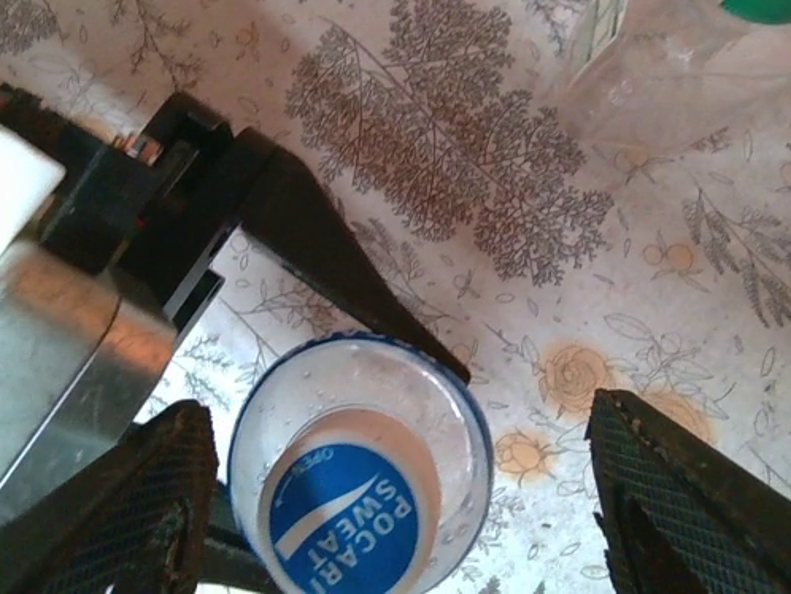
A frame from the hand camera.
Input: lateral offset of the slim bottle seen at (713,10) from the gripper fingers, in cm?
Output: Roughly 8.0 cm to the right for the slim bottle seen at (713,10).
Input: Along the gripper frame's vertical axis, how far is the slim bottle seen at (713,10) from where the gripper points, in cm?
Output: The gripper's vertical error to the slim bottle seen at (713,10), expressed in its own frame, is 4.9 cm up.
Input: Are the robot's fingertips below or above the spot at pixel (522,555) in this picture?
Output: In the picture, the robot's fingertips are above the spot at pixel (522,555).
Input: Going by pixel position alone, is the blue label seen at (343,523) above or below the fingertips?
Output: The blue label seen at (343,523) appears below the fingertips in the picture.
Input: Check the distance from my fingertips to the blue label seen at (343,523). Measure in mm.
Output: The fingertips are 23 mm from the blue label seen at (343,523).
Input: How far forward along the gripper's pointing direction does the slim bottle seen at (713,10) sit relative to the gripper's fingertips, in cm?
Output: About 9.2 cm.
